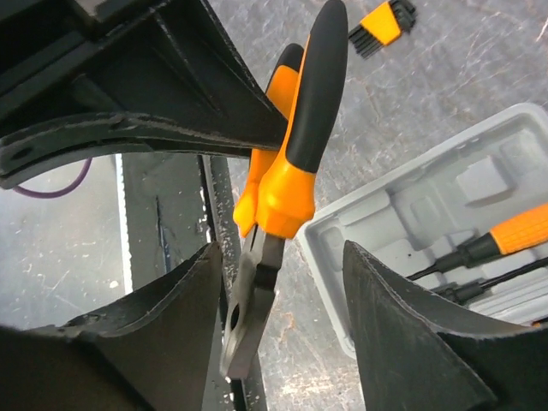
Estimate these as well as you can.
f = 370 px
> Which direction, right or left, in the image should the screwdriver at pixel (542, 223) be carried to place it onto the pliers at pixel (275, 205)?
left
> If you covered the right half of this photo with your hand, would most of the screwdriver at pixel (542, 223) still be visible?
no
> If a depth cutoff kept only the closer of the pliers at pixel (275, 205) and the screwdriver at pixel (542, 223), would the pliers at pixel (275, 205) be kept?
yes
